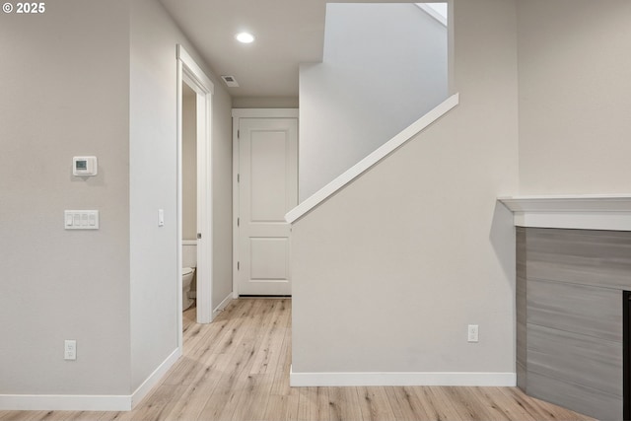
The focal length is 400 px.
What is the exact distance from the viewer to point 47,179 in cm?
214

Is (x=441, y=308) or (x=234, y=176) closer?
(x=441, y=308)

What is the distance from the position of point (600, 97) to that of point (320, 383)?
223cm

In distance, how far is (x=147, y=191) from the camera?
2393 millimetres

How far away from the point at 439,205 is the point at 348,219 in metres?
0.56

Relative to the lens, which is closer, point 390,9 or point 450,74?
point 450,74

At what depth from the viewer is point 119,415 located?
2.11m

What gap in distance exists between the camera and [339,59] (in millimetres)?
3707

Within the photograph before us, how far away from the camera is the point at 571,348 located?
2152 mm

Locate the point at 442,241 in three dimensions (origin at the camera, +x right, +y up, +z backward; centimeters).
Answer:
(78, -19, -246)

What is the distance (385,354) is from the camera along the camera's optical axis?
2467 millimetres

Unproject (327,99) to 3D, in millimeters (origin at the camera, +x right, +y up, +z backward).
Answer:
(114, 1029, -3693)

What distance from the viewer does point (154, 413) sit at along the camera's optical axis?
2.13 metres

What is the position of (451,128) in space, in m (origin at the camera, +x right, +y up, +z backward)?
(0.84, 0.50, -2.46)

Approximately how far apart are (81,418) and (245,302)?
2.63 m

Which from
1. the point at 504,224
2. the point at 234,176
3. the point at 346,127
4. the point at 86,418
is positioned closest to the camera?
the point at 86,418

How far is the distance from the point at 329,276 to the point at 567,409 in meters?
1.47

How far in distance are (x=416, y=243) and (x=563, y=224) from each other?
79 cm

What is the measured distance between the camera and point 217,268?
413 cm

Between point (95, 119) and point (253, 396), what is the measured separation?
1.78 meters

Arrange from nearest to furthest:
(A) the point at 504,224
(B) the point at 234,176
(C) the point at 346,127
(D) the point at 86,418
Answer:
(D) the point at 86,418 → (A) the point at 504,224 → (C) the point at 346,127 → (B) the point at 234,176

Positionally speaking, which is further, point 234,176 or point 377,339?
point 234,176

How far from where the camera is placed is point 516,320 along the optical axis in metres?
2.44
